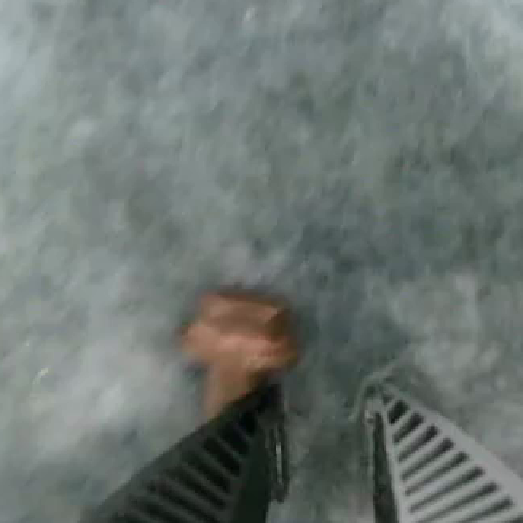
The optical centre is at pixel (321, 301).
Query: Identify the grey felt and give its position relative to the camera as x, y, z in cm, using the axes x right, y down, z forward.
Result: (3.0, -2.3, 11.1)
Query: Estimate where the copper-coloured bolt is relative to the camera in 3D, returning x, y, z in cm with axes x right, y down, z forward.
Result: (-1.3, 0.5, 11.0)
